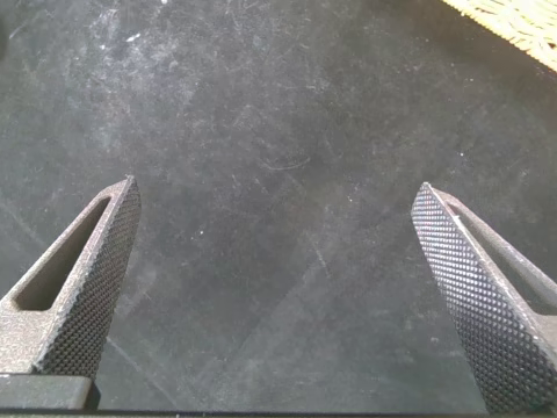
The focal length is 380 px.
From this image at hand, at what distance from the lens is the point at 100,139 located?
0.923 feet

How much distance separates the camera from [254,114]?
269 millimetres

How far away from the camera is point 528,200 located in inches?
9.82

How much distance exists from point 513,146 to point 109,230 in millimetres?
249

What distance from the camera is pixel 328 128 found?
0.865 ft

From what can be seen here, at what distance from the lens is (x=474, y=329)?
0.09 metres

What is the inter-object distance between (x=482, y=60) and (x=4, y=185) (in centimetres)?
36.5

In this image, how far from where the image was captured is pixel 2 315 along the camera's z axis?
7.9 cm

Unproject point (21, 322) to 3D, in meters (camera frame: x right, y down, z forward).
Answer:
(-0.057, 0.025, 0.078)

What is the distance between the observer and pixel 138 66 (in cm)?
27.9

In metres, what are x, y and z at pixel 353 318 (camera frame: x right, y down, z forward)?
(0.050, 0.074, 0.259)

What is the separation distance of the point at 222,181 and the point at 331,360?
146 mm

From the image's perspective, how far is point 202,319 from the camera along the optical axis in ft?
0.89

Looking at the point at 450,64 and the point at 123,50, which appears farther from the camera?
the point at 123,50

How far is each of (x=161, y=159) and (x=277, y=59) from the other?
11.1 centimetres

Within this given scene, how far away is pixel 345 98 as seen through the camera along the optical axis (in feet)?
0.86

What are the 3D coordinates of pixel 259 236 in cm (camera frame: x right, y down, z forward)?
(-1.4, 1.9, 26.7)

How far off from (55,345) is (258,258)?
19.4 cm

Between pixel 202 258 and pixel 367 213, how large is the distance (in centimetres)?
12.0

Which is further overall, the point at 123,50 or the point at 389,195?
the point at 123,50

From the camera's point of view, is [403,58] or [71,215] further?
[71,215]
